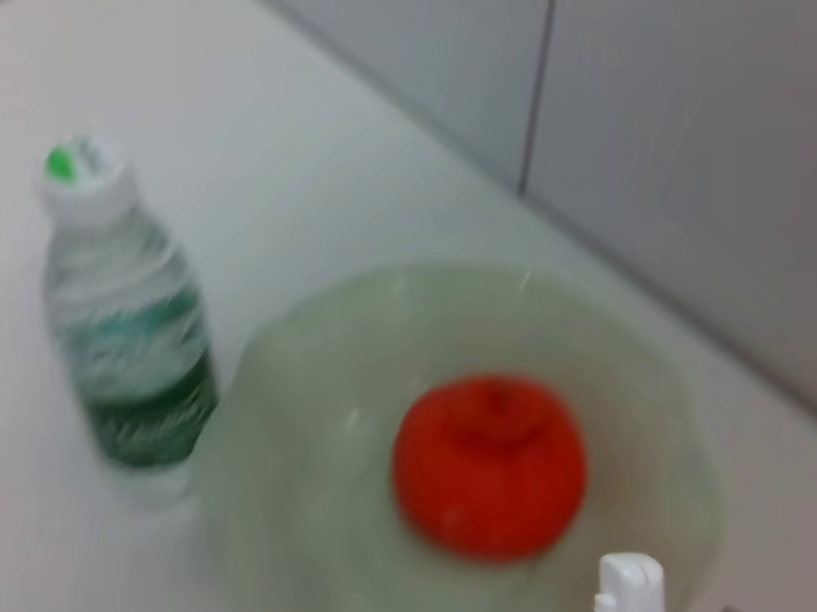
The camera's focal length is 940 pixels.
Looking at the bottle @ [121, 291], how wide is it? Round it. 6 cm
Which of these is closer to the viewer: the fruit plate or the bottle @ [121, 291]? The bottle
